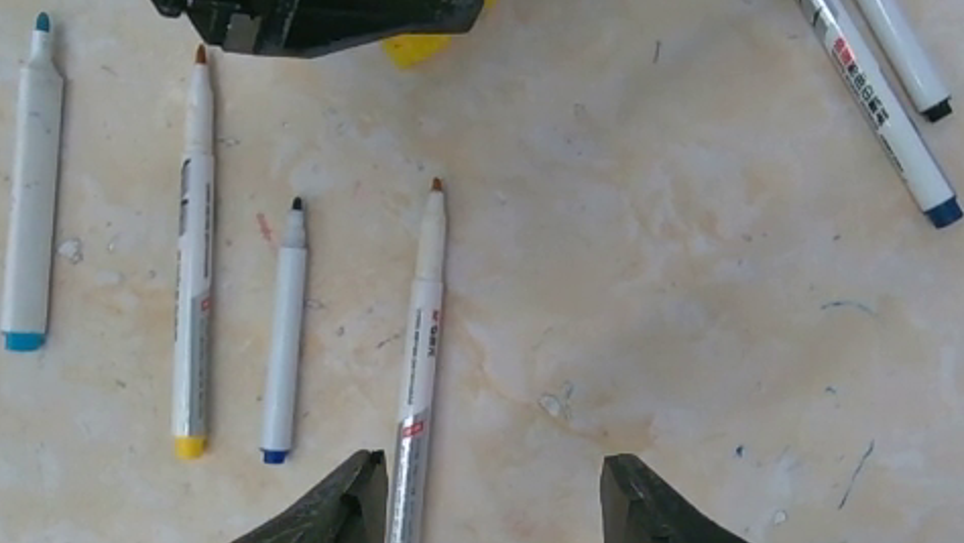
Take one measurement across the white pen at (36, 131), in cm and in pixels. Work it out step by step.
Actual span ≈ 11.1 cm
Edges: (21, 351), (45, 14)
Span in pixels = √((45 - 21)² + (351 - 14)²) = 338 px
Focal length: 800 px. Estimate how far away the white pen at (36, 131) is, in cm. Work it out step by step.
Distance = focal length · actual span / span in pixels = 800 · 11.1 / 338 = 26.3 cm
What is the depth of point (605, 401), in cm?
26.4
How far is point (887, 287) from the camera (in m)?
0.26
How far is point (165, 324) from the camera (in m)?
0.27
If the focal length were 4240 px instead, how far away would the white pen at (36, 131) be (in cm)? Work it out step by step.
Distance = focal length · actual span / span in pixels = 4240 · 11.1 / 338 = 139.2 cm
